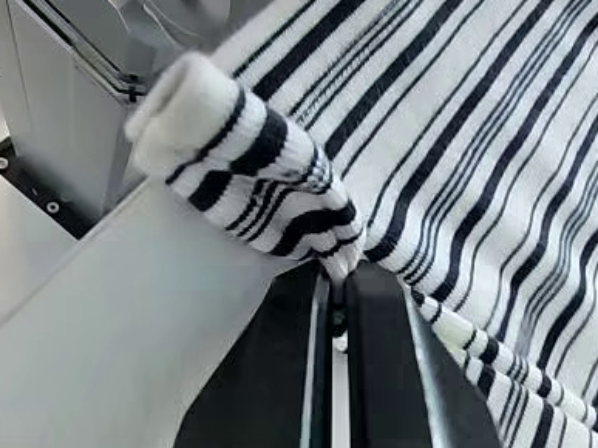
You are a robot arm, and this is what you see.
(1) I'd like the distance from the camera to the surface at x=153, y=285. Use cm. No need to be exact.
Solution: approximately 9 centimetres
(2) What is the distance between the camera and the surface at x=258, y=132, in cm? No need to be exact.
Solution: approximately 7 centimetres
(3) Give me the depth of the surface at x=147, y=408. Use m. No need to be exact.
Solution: approximately 0.10 metres
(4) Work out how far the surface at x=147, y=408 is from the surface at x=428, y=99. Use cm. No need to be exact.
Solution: approximately 9 centimetres
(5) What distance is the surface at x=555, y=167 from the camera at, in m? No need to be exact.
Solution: approximately 0.13 metres
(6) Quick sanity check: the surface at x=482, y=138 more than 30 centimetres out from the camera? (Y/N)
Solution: N
